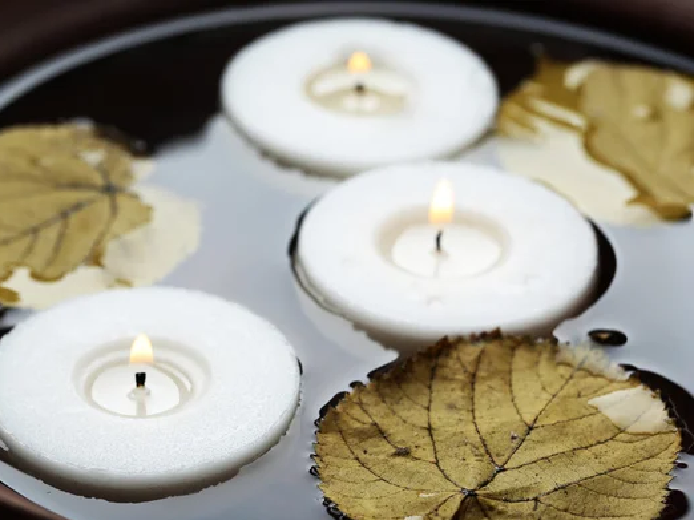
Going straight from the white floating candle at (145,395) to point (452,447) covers 2.7 in.
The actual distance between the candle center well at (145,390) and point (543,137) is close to 6.1 in.
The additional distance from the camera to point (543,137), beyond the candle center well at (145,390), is 3.9 in.
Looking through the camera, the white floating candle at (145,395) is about 16.7 in away.
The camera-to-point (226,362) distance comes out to 17.0 in.
